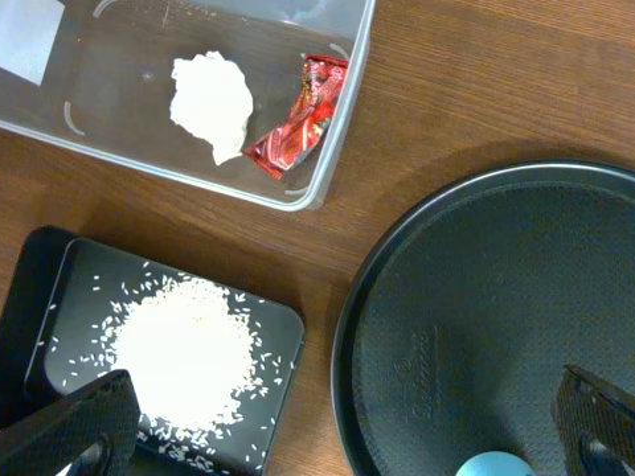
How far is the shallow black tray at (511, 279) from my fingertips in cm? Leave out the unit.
31.0
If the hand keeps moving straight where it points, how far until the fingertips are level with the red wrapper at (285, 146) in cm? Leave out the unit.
30.2
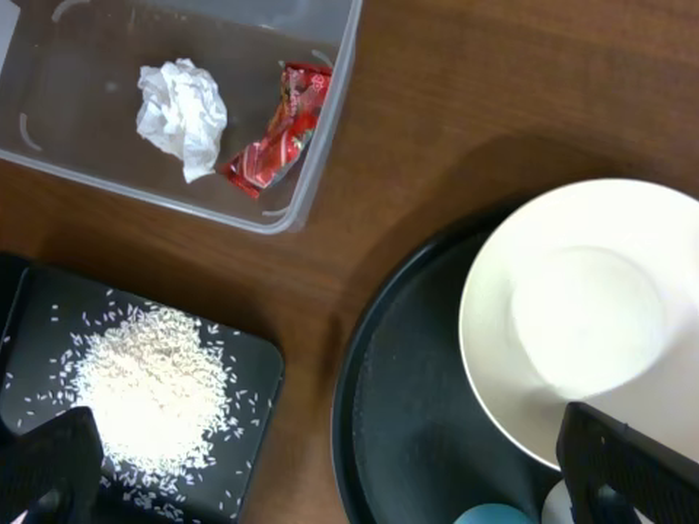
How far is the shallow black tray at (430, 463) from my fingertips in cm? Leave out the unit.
31.0
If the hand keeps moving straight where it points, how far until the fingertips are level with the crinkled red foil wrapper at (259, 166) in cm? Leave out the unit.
29.4
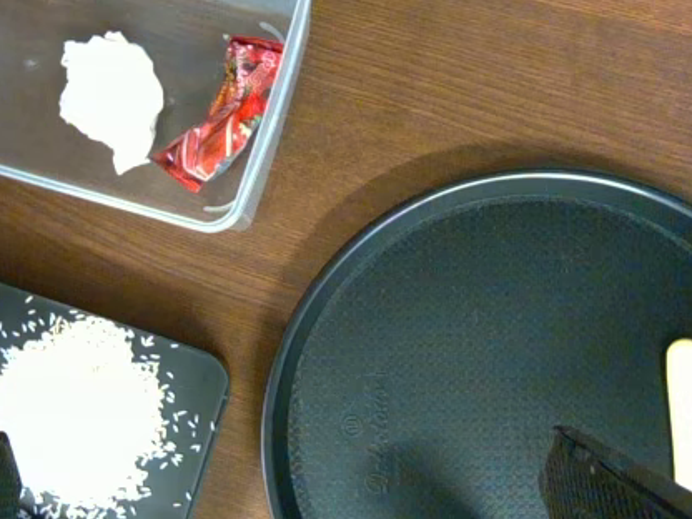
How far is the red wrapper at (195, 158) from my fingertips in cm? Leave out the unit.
30.8
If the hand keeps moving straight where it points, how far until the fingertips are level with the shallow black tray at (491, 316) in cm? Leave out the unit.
24.9
